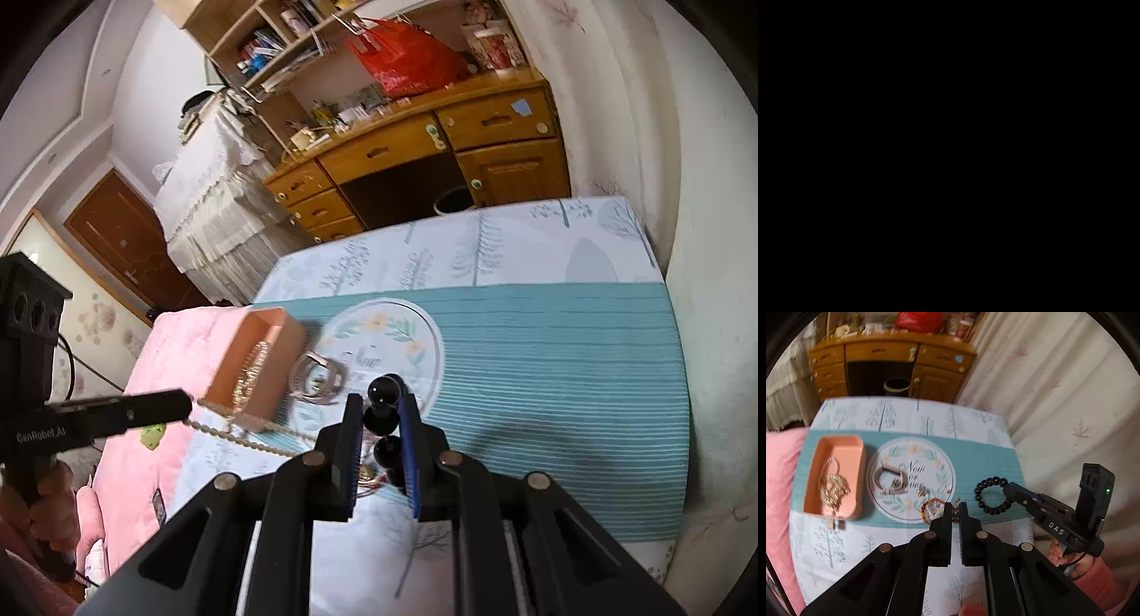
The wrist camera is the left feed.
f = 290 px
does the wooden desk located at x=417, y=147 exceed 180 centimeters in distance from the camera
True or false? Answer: false
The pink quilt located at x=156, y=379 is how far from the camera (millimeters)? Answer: about 1062 millimeters
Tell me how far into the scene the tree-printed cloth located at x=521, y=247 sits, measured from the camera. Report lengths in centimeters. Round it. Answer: about 30 centimeters
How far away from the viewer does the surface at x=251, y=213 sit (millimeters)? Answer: about 1217 millimeters
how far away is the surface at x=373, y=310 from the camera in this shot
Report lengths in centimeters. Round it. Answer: about 36 centimeters
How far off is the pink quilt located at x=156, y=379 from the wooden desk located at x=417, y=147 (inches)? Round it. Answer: about 58 inches
